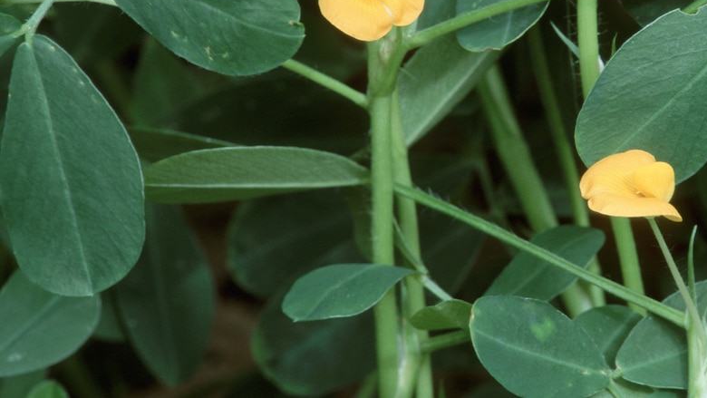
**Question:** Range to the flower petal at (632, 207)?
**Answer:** Around 17.6 centimetres.

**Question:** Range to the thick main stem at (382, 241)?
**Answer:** Around 20.5 centimetres.

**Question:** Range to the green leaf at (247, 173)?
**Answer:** Around 20.2 centimetres.

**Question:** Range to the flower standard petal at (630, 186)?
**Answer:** Around 18.1 centimetres.

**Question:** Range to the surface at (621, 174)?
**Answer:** Around 18.1 centimetres.

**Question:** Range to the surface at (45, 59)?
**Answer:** Around 18.6 centimetres.

